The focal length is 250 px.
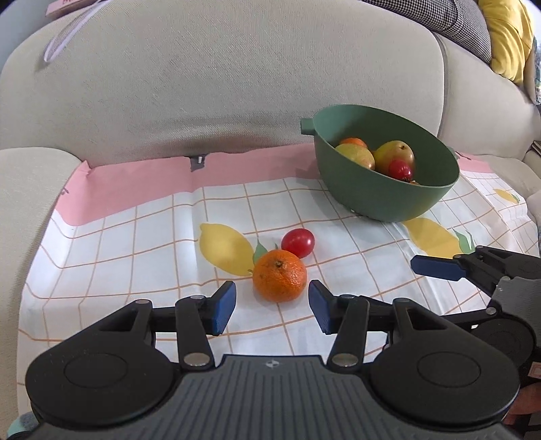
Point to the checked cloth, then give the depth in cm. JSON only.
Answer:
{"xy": [135, 243], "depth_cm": 23.6}

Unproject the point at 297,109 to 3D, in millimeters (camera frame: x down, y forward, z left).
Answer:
(-185, 371, -40)

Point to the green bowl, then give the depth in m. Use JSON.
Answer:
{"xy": [385, 190], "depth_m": 0.221}

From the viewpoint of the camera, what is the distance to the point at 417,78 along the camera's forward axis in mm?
387

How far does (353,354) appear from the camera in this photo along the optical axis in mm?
62

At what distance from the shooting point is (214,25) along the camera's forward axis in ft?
0.91

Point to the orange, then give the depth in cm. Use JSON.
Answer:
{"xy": [279, 276], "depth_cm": 19.4}

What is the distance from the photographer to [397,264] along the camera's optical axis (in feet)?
0.79

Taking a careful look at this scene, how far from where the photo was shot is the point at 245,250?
24.0cm

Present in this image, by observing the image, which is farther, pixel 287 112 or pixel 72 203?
pixel 287 112

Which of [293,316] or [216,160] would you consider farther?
[216,160]

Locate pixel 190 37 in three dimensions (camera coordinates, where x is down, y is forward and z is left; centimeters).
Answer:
(-27.0, 27.5, 11.7)

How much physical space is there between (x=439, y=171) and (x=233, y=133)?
304 mm

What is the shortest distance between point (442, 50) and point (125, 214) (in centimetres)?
70.5

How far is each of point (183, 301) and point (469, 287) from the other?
306mm

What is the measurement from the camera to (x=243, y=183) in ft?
0.97

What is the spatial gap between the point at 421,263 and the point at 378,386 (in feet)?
0.53

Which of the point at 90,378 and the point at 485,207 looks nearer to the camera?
the point at 90,378

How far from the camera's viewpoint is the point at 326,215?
0.916 feet

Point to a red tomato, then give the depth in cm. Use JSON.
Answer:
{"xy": [298, 242], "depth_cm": 22.7}

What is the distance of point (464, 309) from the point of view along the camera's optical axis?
0.21 m
